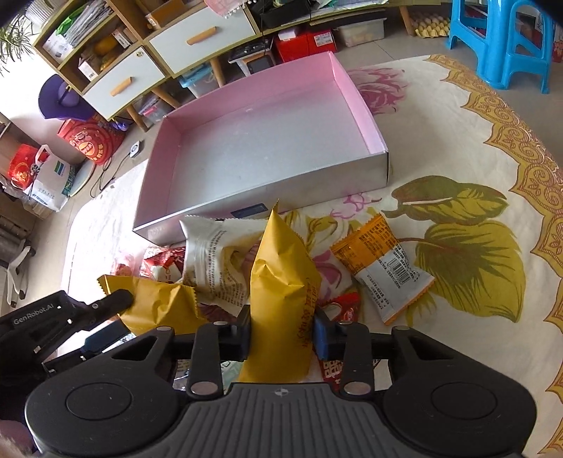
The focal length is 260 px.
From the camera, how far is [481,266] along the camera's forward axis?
16.3 cm

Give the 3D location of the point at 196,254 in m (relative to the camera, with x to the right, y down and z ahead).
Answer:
(-0.065, 0.004, 0.190)

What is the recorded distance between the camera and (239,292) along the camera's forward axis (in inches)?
8.08

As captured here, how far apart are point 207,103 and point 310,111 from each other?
14.6 centimetres

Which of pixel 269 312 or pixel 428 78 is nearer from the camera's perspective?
pixel 269 312

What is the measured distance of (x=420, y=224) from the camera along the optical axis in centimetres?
19.4

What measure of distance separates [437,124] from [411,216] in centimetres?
12.2

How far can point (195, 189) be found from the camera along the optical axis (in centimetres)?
29.4

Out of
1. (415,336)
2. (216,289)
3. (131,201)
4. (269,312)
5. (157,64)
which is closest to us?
(415,336)

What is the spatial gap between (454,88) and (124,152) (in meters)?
1.361

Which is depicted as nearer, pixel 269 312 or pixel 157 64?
pixel 269 312

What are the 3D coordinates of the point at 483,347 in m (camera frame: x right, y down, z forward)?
(0.149, 0.073, 0.141)

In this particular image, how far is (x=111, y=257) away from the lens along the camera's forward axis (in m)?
0.321

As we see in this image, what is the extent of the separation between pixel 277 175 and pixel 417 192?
0.138 meters

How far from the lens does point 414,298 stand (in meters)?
0.170

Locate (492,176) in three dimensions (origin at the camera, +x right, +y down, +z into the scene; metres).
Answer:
(0.198, -0.068, 0.181)

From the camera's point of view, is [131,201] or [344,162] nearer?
[344,162]

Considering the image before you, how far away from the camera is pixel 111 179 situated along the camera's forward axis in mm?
1040

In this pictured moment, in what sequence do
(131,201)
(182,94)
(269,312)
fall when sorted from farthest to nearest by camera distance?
1. (182,94)
2. (131,201)
3. (269,312)

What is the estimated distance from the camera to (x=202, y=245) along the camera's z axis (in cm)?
18.9

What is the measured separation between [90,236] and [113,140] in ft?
3.609

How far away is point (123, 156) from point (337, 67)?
1212mm

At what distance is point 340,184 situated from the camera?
20.7 cm
